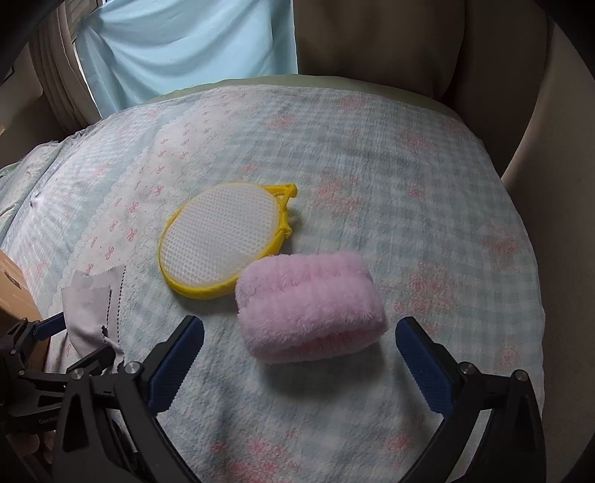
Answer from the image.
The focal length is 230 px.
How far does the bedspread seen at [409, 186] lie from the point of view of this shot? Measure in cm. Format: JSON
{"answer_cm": 19.0}
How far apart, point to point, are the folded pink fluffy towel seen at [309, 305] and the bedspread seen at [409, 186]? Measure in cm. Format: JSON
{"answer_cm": 16.2}
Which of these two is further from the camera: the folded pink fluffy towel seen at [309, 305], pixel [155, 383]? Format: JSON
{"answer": "folded pink fluffy towel seen at [309, 305]"}
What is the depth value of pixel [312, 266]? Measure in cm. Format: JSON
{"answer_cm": 11.2}
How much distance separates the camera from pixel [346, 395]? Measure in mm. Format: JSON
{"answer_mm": 112}
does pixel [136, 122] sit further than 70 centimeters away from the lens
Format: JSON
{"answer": false}
